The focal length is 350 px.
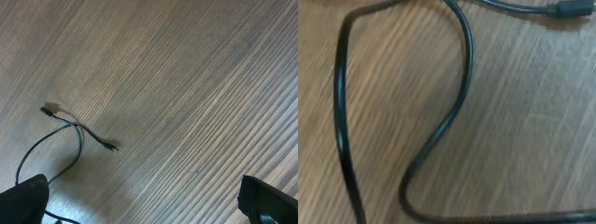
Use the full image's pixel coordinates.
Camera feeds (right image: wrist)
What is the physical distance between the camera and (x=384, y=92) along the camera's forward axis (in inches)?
6.60

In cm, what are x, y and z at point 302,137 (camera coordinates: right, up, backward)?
(-7.0, -1.2, -16.2)

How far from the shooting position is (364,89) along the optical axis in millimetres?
168

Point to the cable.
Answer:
(467,42)

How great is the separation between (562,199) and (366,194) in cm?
8.8

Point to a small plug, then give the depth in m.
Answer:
(579, 8), 0.173 m

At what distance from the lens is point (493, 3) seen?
0.18 metres

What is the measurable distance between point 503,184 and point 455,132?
0.105 ft

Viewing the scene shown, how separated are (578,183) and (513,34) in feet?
0.25

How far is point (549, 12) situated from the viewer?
0.577ft

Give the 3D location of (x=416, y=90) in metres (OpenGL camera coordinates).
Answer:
(-0.015, 0.010, -0.168)

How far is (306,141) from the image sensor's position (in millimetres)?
162

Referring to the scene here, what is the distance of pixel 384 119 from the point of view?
6.47 inches

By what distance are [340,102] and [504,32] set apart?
0.09 metres

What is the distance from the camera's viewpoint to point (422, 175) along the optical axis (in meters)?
0.16

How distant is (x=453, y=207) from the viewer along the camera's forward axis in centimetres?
15.4
